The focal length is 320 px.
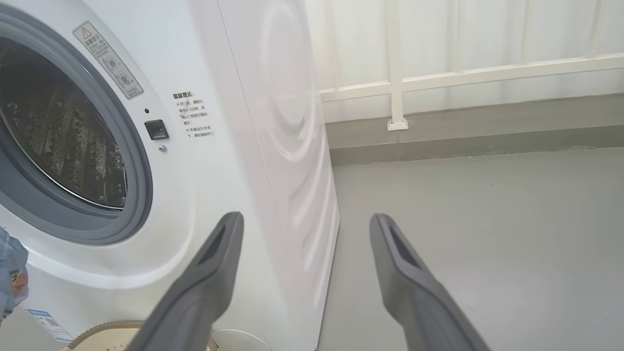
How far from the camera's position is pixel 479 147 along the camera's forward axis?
1.118m

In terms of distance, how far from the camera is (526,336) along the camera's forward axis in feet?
1.799

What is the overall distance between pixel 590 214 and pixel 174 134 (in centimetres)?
94.1

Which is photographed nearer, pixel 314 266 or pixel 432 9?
pixel 314 266

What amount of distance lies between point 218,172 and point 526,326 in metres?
0.596

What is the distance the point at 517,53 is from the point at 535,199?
548 mm

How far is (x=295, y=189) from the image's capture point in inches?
20.61

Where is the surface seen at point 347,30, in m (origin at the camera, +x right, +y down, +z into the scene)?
(0.122, -0.504, 1.157)

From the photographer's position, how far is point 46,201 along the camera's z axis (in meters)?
0.518

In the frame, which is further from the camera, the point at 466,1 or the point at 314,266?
the point at 466,1

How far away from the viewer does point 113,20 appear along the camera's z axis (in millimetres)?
290

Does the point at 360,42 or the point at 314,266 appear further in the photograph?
the point at 360,42

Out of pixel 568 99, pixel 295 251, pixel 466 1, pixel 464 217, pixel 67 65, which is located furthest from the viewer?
pixel 568 99

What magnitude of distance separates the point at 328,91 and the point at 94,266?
959 millimetres

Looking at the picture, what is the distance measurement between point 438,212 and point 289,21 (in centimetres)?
64.3

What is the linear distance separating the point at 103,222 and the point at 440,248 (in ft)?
2.317

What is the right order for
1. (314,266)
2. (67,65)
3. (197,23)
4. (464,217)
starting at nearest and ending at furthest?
1. (197,23)
2. (67,65)
3. (314,266)
4. (464,217)

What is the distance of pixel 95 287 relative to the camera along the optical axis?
0.511 meters

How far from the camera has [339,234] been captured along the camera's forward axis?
2.903 ft

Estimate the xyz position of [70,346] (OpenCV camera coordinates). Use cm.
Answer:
(-42.0, 29.8, 51.4)

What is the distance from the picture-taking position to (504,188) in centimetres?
94.0

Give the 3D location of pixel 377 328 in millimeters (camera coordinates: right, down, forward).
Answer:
(127, 298, 614)

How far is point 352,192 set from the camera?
1070 mm
